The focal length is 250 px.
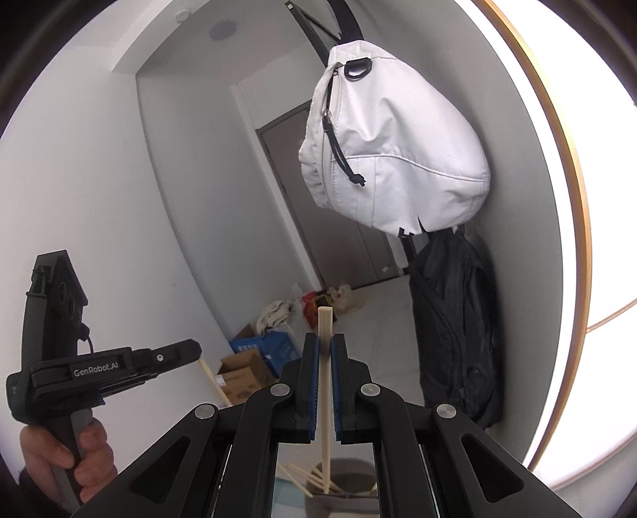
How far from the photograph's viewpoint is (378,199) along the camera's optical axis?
0.259 m

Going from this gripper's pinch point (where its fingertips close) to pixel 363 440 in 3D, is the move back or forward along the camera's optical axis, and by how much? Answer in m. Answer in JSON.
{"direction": "back", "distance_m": 0.065}

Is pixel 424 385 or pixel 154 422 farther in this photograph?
pixel 154 422

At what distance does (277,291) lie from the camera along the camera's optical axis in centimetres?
203.1

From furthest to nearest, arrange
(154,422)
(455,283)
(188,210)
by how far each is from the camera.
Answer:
(188,210)
(154,422)
(455,283)

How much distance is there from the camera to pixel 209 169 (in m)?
1.605

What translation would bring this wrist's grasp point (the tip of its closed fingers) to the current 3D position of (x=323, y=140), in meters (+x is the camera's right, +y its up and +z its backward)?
(-0.003, 0.162, -0.076)

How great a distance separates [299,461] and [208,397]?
59.6 cm

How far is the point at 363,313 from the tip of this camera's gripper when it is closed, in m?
1.840

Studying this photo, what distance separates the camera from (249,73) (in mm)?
1977

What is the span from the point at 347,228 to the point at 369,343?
1.263 metres

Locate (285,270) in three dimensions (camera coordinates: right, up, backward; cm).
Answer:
(-36.6, 4.9, -223.7)

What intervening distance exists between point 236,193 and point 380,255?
1.461 meters

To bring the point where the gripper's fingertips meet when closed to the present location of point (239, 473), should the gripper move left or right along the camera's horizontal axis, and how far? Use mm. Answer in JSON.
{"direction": "left", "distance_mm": 21}

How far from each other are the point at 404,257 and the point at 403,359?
1314 millimetres

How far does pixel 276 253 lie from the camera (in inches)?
85.59

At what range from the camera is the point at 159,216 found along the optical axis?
111.0 centimetres

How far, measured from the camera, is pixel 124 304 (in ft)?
2.720

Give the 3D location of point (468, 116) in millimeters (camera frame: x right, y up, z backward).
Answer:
(142, 159, -176)

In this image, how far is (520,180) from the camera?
13.7 cm

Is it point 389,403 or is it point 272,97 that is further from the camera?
point 272,97

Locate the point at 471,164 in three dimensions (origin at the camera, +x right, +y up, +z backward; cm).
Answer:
(13.5, 10.4, -18.3)

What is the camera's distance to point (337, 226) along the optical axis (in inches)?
94.65

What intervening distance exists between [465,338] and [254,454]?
0.328m

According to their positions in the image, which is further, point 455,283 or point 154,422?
point 154,422

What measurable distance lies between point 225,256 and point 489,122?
165.8 cm

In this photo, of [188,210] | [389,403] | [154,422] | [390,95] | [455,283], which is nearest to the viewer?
[389,403]
